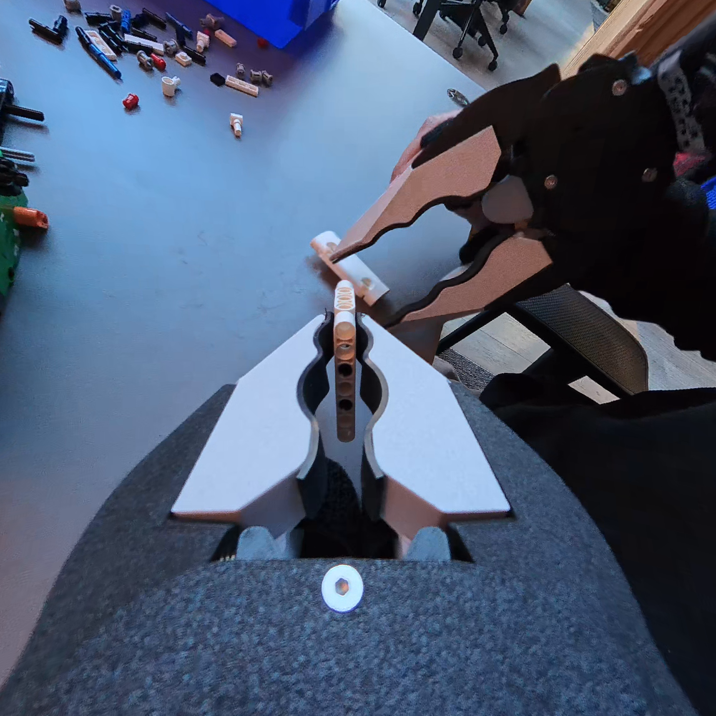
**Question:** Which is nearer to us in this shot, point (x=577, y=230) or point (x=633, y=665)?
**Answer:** Point (x=633, y=665).

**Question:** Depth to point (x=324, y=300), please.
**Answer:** 0.213 meters.

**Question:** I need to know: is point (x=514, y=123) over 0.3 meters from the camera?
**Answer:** Nope.

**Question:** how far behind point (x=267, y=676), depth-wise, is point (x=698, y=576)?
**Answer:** 0.124 meters.

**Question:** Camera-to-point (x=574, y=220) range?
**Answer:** 0.168 meters.

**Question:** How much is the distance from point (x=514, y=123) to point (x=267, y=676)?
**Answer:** 0.208 meters.

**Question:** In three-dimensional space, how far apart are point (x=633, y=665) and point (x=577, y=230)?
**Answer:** 0.177 meters.

